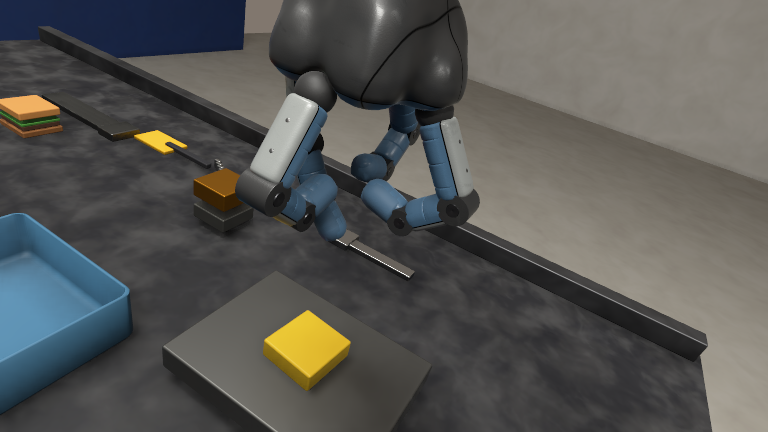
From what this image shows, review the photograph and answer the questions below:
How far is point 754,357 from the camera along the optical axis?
2165 millimetres

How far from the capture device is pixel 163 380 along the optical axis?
1.148ft

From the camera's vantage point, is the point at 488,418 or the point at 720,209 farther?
the point at 720,209

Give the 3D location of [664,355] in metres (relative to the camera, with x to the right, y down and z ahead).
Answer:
(0.334, 0.166, 0.517)

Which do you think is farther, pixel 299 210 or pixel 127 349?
pixel 127 349

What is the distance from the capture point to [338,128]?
3528 millimetres

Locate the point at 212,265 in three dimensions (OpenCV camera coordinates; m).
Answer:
(-0.187, 0.054, 0.475)

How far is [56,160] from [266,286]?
15.25 inches

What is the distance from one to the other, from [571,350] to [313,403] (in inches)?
12.24

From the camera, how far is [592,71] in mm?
5554

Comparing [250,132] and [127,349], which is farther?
[250,132]

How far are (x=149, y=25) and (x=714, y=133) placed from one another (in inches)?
243.98

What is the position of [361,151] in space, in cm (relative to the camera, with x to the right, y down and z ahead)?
(-16.7, -48.0, 323.8)

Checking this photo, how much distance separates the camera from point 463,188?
0.710 ft

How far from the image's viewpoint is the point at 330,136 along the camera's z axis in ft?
10.986

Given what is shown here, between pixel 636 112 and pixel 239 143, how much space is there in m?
5.967

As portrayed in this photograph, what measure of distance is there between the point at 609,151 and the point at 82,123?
5054mm

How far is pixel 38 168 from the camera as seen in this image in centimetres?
55.3

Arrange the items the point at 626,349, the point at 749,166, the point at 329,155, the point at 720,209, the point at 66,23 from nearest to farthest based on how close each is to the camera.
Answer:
1. the point at 626,349
2. the point at 329,155
3. the point at 66,23
4. the point at 720,209
5. the point at 749,166

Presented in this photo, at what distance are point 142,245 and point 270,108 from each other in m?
3.289

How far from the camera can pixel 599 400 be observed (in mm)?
435

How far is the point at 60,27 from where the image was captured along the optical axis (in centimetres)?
329.1

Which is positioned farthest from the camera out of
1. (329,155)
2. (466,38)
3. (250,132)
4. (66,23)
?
(66,23)
